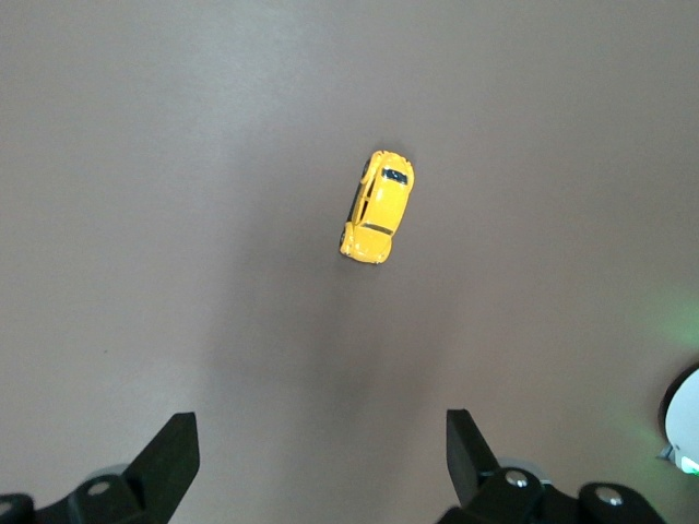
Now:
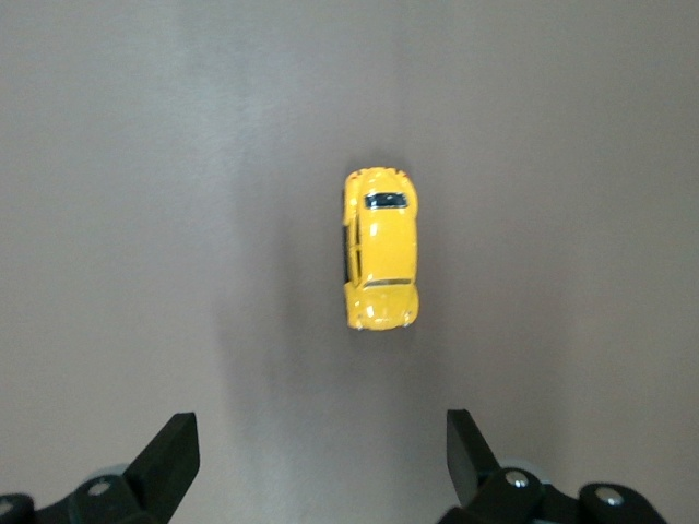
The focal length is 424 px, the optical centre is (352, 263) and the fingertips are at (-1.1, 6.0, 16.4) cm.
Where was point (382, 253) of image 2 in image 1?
[380, 208]
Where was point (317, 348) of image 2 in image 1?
[312, 258]
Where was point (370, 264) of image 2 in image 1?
[371, 213]
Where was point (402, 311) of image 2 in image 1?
[378, 252]
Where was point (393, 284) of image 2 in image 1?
[380, 231]
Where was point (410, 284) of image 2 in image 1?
[390, 235]
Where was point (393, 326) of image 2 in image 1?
[368, 261]
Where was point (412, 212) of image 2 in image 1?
[408, 189]
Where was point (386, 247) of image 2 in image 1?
[384, 205]
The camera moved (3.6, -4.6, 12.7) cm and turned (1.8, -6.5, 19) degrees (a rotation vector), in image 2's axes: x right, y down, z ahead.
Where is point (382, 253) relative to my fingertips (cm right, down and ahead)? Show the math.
Same point in image 1: (380, 208)
Lens distortion: small
With the camera's turn undone = (380, 208) rotated by (-1.8, 6.5, -19) degrees = (410, 207)
Shift in y = 207 − 253 = -46 px
Pixels from centre = 207 − 263 = -56 px
Depth = (focal length × move down − pixels from centre × move ahead) ÷ shift = (424 × (-4.6) − (-56) × 12.7) ÷ (-46) = (-1950.4 − (-711.2)) ÷ (-46) = -1239.2 ÷ (-46) = 26.9 cm
Right of the camera = (x − centre x) × depth ÷ focal length = (382 − 352) × 26.9 ÷ 424 = 1.9 cm
Down from the camera = (y − centre y) × depth ÷ focal length = (253 − 263) × 26.9 ÷ 424 = -0.6 cm
From the fingertips = (right, down, depth) − fingertips = (1.9, -0.6, 26.9) − (-1.1, 6.0, 16.4) = (3.0, -6.6, 10.5) cm
If I closed now, would that point be between the fingertips? no
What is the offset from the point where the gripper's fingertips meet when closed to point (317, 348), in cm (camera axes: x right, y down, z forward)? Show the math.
Same point in image 1: (312, 258)
Lens distortion: small
With the camera's turn undone = (312, 258) rotated by (-1.8, 6.5, -19) degrees = (362, 276)
Shift in y = 276 − 348 = -72 px
Pixels from centre = 276 − 263 = 13 px
Depth = (focal length × move down − pixels from centre × move ahead) ÷ shift = (424 × (-4.6) − 13 × 12.7) ÷ (-72) = (-1950.4 − 165.1) ÷ (-72) = -2115.5 ÷ (-72) = 29.4 cm
Right of the camera = (x − centre x) × depth ÷ focal length = (317 − 352) × 29.4 ÷ 424 = -2.4 cm
Down from the camera = (y − centre y) × depth ÷ focal length = (348 − 263) × 29.4 ÷ 424 = 5.9 cm
From the fingertips = (right, down, depth) − fingertips = (-2.4, 5.9, 29.4) − (-1.1, 6.0, 16.4) = (-1.3, -0.1, 13.0) cm
If I closed now, would that point be between the fingertips? no
